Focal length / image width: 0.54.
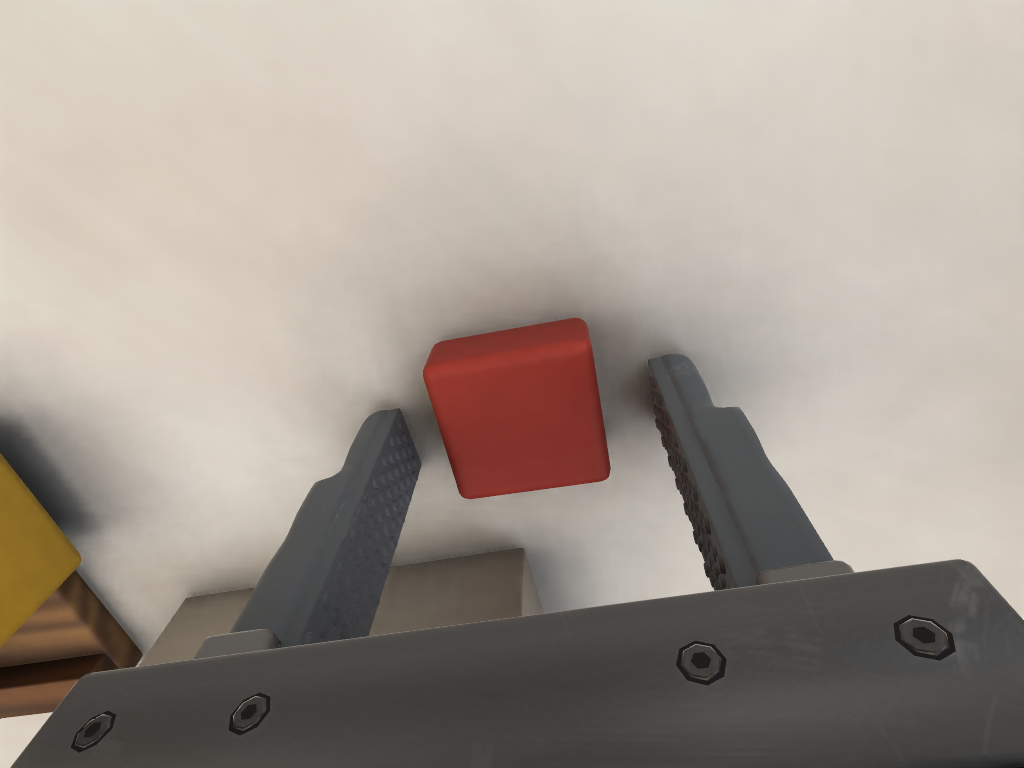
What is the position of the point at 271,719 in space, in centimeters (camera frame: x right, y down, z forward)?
(-2.7, 3.7, 6.3)

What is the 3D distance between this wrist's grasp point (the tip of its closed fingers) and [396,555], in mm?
68

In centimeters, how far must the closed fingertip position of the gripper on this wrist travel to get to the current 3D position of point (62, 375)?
12.8

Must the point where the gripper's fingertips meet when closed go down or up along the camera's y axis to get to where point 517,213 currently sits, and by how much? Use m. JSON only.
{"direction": "up", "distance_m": 0.047}

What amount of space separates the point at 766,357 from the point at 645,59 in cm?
7.6

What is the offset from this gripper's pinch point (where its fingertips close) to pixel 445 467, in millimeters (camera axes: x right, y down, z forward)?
(-24, 16, 10)

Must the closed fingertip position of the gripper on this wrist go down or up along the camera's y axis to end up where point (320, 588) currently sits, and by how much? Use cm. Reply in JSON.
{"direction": "down", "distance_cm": 2.8}

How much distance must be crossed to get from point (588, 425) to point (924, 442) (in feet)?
0.31

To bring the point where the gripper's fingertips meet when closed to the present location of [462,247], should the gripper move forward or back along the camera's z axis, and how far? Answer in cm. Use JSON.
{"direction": "back", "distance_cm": 2.1}

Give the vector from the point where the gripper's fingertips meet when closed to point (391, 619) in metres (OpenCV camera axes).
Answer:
(-0.039, 0.060, 0.009)

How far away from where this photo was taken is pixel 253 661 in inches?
2.80

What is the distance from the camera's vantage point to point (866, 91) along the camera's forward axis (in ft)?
0.38

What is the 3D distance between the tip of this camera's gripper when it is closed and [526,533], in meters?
0.04

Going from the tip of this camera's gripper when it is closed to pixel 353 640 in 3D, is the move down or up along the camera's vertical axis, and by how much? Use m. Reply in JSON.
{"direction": "down", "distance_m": 0.024}

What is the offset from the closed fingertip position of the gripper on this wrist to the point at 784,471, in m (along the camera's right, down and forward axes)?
(0.073, 0.016, 0.005)

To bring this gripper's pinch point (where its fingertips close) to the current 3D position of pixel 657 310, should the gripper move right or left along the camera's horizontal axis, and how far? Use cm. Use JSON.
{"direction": "right", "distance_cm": 3.1}

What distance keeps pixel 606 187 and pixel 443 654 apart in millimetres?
101

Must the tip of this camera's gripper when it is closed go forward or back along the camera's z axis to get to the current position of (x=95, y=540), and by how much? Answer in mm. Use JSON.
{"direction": "forward", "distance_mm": 30}

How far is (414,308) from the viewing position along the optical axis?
5.57 inches

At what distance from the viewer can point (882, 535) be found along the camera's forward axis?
168 mm
